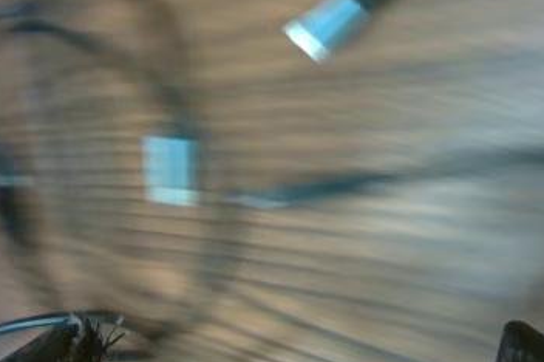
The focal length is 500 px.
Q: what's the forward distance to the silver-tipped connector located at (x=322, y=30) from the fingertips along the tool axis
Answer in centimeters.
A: 11.9 centimeters
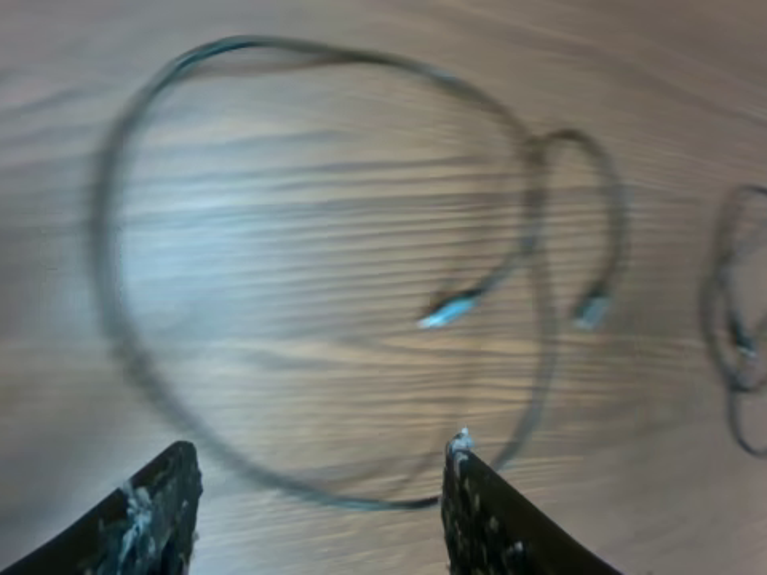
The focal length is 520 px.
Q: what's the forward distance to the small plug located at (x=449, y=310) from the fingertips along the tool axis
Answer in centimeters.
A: 22.0 centimeters
